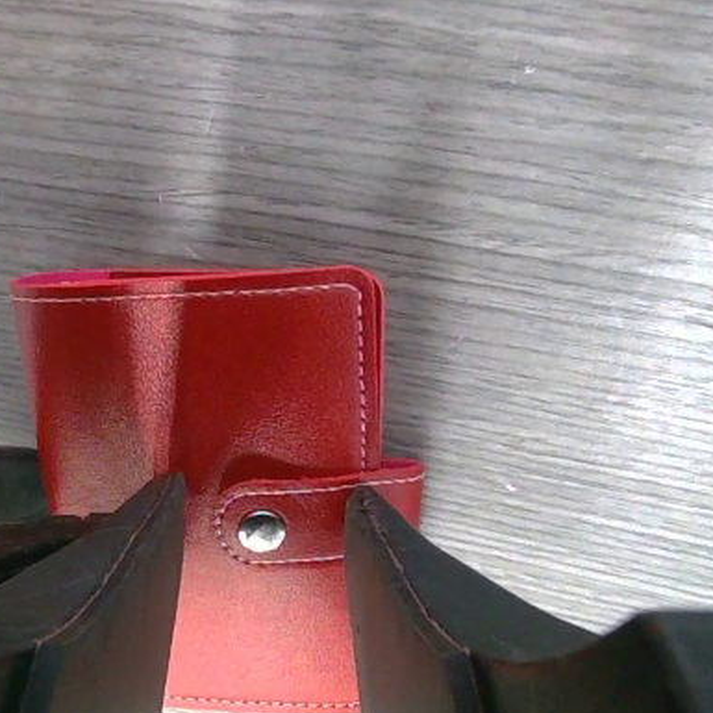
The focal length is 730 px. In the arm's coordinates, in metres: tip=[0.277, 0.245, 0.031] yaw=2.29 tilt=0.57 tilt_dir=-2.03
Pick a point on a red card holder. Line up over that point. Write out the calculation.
Red card holder: pixel (237, 380)
Where the gripper would land: (261, 499)
Offset right in the picture ≈ -0.005 m
Offset up in the picture ≈ 0.025 m
Picture right, in the arm's axes = (cos(yaw), sin(yaw)) = (cos(2.29), sin(2.29)) = (-0.659, 0.752)
Picture up, in the arm's axes = (-sin(yaw), cos(yaw)) = (-0.752, -0.659)
Move = offset right × picture right + offset up × picture up = -0.005 × (-0.659, 0.752) + 0.025 × (-0.752, -0.659) = (-0.016, -0.020) m
New position = tip + move = (0.277, 0.245) + (-0.016, -0.020) = (0.261, 0.225) m
Length of the move = √((-0.016)² + (-0.020)²) = 0.026 m
Lined up before the move (within 0.02 m)? 0.026 ≥ 0.02, so no
